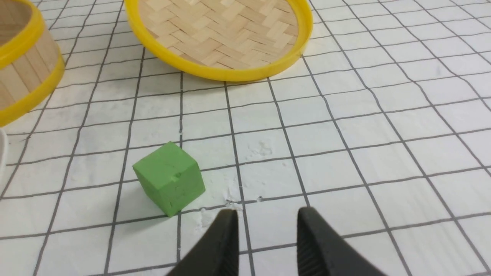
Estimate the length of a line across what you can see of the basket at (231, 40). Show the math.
Actual size ≈ 19.0 cm
Edges: (140, 40), (307, 40)
Size in pixels = 307 − 140 = 167 px
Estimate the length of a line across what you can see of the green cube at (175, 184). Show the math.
Actual size ≈ 4.7 cm
Edges: (152, 152), (189, 202)
Size in pixels = √((189 − 152)² + (202 − 152)²) = 62 px
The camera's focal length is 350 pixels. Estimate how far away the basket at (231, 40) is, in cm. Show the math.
Depth = focal length × actual size ÷ size in pixels = 350 × 19.0 ÷ 167 = 39.8 cm
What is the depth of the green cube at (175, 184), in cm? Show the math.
Depth = focal length × actual size ÷ size in pixels = 350 × 4.7 ÷ 62 = 26.5 cm
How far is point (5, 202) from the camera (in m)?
0.279
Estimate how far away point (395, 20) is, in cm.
45.7
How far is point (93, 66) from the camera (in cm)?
42.4
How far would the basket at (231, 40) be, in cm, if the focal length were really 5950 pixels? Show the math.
Depth = focal length × actual size ÷ size in pixels = 5950 × 19.0 ÷ 167 = 676.9 cm
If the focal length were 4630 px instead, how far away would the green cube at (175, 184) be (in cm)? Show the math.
Depth = focal length × actual size ÷ size in pixels = 4630 × 4.7 ÷ 62 = 351.0 cm
